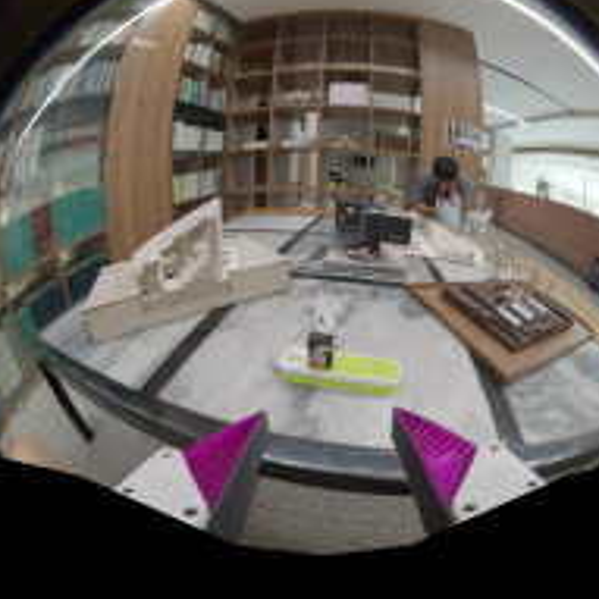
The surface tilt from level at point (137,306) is 86°.
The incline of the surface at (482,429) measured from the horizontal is 0°.
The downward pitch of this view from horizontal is 27°.
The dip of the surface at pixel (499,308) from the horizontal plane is 6°.
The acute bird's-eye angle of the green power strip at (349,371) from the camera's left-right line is 14°.
